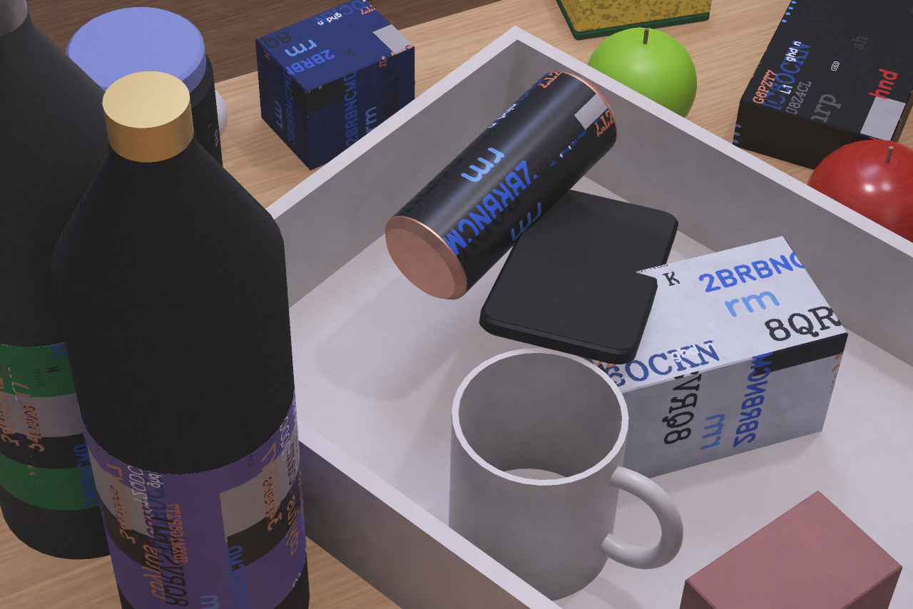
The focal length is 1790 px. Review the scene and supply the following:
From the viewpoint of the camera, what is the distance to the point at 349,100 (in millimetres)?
1031

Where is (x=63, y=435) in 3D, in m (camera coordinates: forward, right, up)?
(0.793, -0.174, -0.058)

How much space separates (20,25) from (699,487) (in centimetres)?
41.2

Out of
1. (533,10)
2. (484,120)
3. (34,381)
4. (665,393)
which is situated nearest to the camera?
(34,381)

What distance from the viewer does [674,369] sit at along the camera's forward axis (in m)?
0.85

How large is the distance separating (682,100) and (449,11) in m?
1.63

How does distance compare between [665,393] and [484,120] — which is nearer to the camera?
[665,393]

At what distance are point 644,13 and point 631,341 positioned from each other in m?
0.37

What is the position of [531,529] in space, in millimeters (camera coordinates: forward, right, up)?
(804, 33, -101)

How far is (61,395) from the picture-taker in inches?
30.45

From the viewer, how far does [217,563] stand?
0.75 meters

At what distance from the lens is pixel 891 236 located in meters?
0.92

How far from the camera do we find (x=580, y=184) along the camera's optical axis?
41.08 inches

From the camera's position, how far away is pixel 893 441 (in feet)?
3.01

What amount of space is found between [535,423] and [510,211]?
0.356 ft

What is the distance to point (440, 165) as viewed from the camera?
1023 mm

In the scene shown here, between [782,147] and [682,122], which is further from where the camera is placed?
[782,147]

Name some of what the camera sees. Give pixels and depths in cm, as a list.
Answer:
- mug [548, 439]: 87.7 cm
- box [728, 359]: 85.2 cm
